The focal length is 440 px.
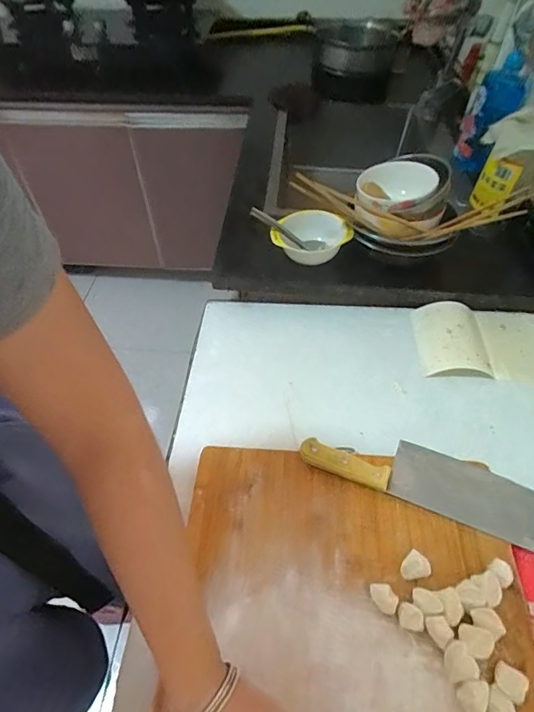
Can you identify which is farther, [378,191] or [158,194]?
[158,194]

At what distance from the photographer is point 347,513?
510mm

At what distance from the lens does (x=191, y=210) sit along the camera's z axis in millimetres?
1566

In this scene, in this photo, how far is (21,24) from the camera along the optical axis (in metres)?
1.45

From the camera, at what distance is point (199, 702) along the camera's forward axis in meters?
0.32

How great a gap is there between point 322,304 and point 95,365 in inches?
20.65

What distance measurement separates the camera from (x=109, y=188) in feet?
5.49

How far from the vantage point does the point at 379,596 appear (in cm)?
44.8

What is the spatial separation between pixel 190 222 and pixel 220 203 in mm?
165

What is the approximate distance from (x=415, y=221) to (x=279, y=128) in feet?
2.00

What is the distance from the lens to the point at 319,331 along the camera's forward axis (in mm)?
759

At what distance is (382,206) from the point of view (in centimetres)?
69.3

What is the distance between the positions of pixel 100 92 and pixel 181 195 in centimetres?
41.2

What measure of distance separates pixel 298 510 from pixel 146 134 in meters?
1.45

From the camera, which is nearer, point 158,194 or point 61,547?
point 61,547

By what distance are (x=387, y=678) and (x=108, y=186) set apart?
1.73 meters

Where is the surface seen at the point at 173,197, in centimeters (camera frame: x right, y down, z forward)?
(-34.0, -57.5, 158.3)

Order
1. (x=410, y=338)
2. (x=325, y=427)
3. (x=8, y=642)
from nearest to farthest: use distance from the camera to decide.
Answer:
(x=8, y=642) < (x=325, y=427) < (x=410, y=338)

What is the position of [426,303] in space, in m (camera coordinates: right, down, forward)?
(0.272, -0.089, 0.746)

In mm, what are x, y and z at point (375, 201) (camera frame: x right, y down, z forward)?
(175, -248, 702)

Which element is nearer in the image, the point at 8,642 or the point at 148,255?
the point at 8,642

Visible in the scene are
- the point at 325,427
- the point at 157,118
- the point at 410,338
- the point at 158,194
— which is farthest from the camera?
the point at 158,194

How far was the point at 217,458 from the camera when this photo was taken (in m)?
0.56
